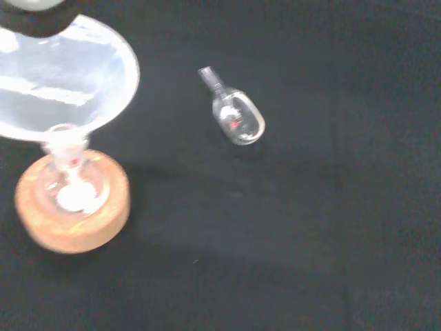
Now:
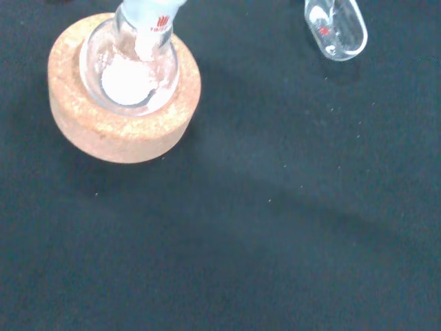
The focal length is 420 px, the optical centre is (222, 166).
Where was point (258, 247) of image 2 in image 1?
[186, 299]
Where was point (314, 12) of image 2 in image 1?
[224, 110]
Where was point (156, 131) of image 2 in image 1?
[94, 227]
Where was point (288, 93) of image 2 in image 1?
[207, 176]
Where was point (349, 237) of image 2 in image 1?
[261, 281]
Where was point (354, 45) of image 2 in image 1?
[255, 131]
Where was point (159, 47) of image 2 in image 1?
[86, 172]
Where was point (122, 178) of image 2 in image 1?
[79, 264]
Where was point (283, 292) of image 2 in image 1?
out of view
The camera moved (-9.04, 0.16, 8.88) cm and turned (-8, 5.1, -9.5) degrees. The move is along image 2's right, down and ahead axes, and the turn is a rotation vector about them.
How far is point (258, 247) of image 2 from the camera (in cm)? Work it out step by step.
Same point in image 1: (186, 299)
Lens distortion: small
Without the rotation = (186, 299) rotated by (8, -5.1, 9.5) degrees = (133, 228)
Parallax in x = 133 - 258 = -125 px
Pixels from centre = 133 - 222 = -89 px
Depth = (focal length · move right - pixels from centre · move ahead) / parallax = (420 · (-9.04) - (-89) · 8.88) / (-125) = (-3796.8 - (-790.32)) / (-125) = -3006.48 / (-125) = 24.1 cm
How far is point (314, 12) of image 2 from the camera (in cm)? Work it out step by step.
Same point in image 1: (224, 110)
Lens distortion: small
Without the rotation = (224, 110) rotated by (8, -5.1, 9.5) degrees = (201, 47)
Parallax in x = 201 - 314 = -113 px
Pixels from centre = 201 - 222 = -21 px
Depth = (focal length · move right - pixels from centre · move ahead) / parallax = (420 · (-9.04) - (-21) · 8.88) / (-113) = (-3796.8 - (-186.48)) / (-113) = -3610.32 / (-113) = 31.9 cm
